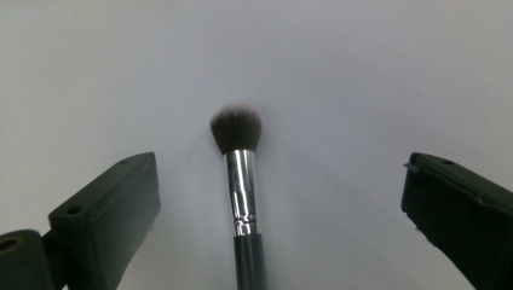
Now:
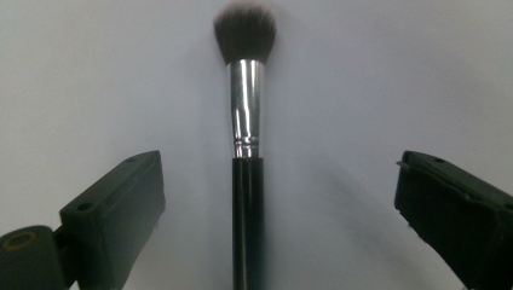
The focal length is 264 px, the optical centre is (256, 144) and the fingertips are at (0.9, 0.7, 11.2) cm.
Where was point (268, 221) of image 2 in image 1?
out of view
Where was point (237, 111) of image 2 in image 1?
[235, 194]
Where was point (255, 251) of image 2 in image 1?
out of view
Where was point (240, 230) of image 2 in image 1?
out of view
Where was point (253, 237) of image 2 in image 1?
out of view
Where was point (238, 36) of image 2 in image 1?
[232, 132]
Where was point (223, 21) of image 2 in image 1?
[218, 120]
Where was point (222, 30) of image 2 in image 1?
[217, 128]
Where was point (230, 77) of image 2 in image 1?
[227, 165]
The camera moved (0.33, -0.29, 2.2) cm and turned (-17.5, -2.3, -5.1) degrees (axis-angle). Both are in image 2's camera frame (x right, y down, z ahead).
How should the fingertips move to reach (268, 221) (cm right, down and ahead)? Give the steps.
Same point in image 1: out of view, so can't triangulate
Estimated depth ≈ 14.5 cm
Right of the camera = (x - centre x) · depth / focal length = (268 - 256) · 14.5 / 264 = 0.7 cm
Down from the camera = (y - centre y) · depth / focal length = (221 - 144) · 14.5 / 264 = 4.2 cm
From the fingertips = (right, down, depth) - fingertips = (0.7, 4.2, 14.5) - (0.9, 0.7, 11.2) = (-0.2, 3.5, 3.3) cm
If I closed now, would that point be between the fingertips? no
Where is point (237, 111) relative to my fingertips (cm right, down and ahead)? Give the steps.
Same point in image 1: (235, 194)
Lens distortion: small
Without the rotation = (235, 194) rotated by (17.5, 2.3, 5.1) degrees = (245, 111)
Parallax in x = 245 - 237 = 8 px, too small to triangulate
Estimated depth ≈ 13.7 cm
Right of the camera = (x - centre x) · depth / focal length = (237 - 256) · 13.7 / 264 = -1.0 cm
Down from the camera = (y - centre y) · depth / focal length = (111 - 144) · 13.7 / 264 = -1.7 cm
From the fingertips = (right, down, depth) - fingertips = (-1.0, -1.7, 13.7) - (0.9, 0.7, 11.2) = (-1.9, -2.4, 2.5) cm
If I closed now, would that point be between the fingertips? no
